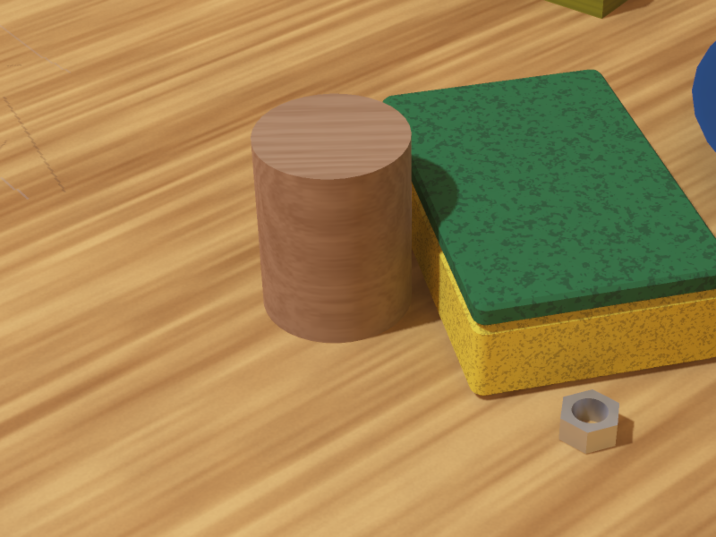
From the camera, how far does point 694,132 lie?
1.474ft

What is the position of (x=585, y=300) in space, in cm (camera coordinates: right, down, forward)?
(5.2, 0.7, 34.5)

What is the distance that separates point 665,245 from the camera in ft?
1.172

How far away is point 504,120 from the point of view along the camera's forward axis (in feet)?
1.325

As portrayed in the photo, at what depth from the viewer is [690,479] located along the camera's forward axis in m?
0.336

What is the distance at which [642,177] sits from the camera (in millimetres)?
380

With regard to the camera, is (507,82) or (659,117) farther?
(659,117)

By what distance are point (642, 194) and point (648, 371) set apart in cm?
4.4

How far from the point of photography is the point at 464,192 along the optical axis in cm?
37.7

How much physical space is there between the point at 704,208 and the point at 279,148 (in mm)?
130

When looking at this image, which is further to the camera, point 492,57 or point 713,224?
point 492,57

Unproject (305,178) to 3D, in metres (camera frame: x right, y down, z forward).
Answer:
(-0.012, -0.021, 0.347)

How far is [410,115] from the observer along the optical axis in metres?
0.407

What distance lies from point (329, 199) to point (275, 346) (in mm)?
46

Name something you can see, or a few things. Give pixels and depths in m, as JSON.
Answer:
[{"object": "nut", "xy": [589, 411], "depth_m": 0.350}, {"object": "cylinder", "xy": [334, 216], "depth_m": 0.353}]

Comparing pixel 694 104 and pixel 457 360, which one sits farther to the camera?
pixel 694 104

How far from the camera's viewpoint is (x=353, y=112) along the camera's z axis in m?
0.370

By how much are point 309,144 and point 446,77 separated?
0.131 m
